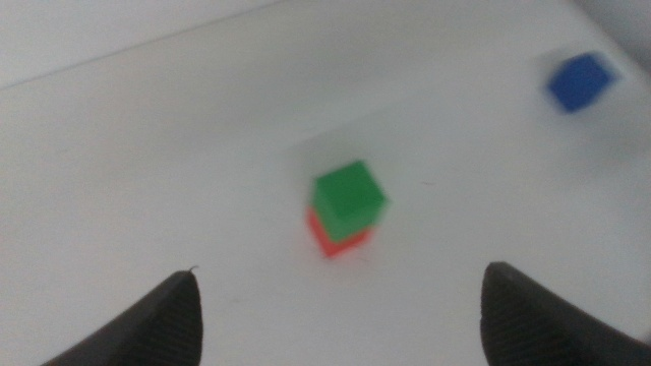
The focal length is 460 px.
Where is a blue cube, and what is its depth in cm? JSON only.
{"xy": [582, 79], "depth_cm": 55.7}
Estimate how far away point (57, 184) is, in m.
0.500
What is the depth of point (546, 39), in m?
0.660
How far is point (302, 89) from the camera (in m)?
0.592
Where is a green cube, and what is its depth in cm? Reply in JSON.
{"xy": [349, 199], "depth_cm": 40.5}
